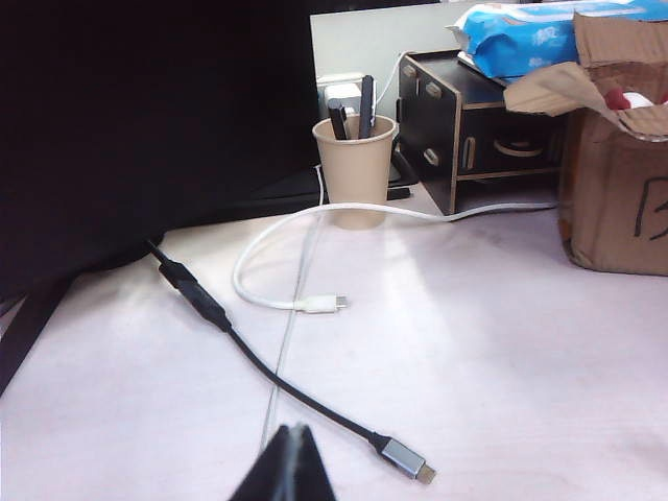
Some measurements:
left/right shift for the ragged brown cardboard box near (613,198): right 7.8 in
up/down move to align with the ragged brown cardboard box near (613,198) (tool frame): down 2.1 in
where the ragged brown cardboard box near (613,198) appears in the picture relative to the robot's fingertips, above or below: above
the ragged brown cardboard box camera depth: 13.4 in
